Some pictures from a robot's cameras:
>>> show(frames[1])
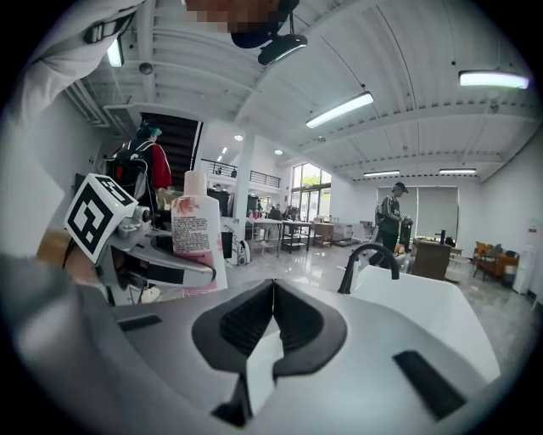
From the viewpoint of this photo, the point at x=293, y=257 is 3.12 m away.
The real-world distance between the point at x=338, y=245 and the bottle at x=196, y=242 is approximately 5.33 m.
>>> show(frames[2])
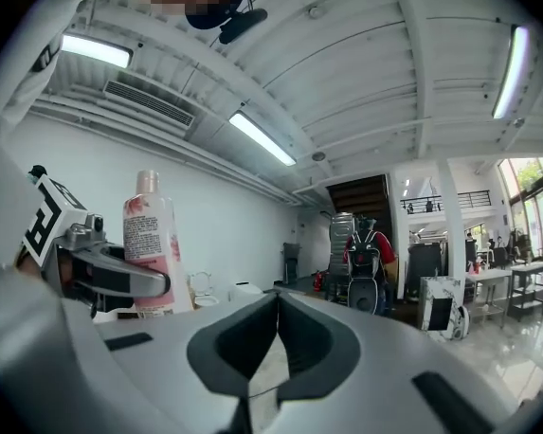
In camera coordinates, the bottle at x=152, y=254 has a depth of 0.12 m.
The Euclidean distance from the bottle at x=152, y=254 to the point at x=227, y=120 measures 2.41 m.
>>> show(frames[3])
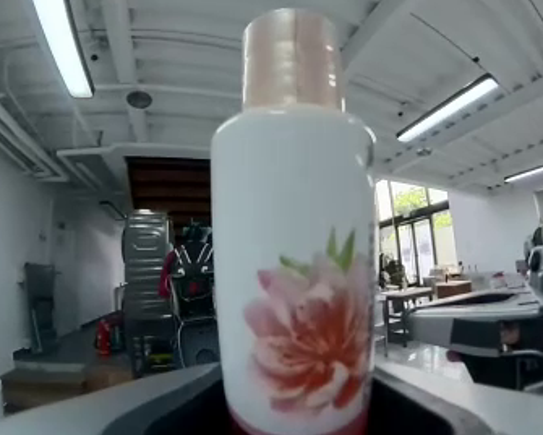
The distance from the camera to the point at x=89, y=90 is 1.67 m.
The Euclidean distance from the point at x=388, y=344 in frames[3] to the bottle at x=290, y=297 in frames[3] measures 4.20 m.
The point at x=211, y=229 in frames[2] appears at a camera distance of 2.65 m.
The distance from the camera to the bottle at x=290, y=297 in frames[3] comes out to 0.06 m.
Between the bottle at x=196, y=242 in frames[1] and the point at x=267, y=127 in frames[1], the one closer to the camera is the bottle at x=196, y=242 in frames[1].
